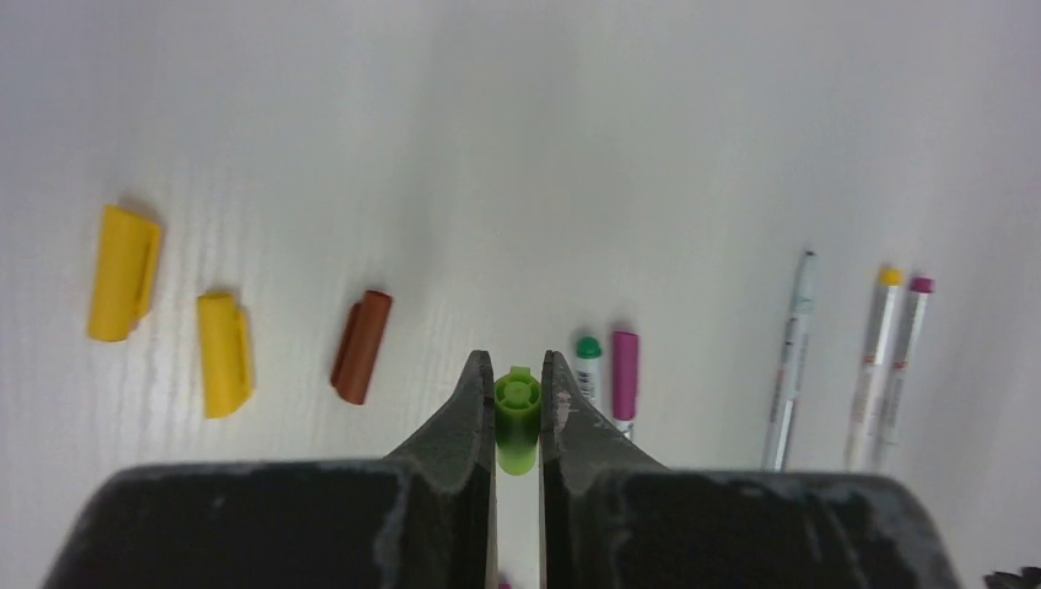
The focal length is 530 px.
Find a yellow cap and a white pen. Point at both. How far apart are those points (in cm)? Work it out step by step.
Yellow cap: at (131, 236), depth ≈ 16.1 cm
White pen: at (797, 328), depth ≈ 27.4 cm
Difference in the image plane ≈ 26.4 cm
Depth difference = 27.4 - 16.1 = 11.3 cm
Total distance = sqrt(difference in the image plane^2 + depth difference^2) = sqrt(26.4^2 + 11.3^2) = 28.7 cm
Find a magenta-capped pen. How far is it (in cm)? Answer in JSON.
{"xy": [623, 340], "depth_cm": 23.3}
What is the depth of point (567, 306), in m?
0.228
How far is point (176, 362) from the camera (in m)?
0.180
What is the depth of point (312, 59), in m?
0.174
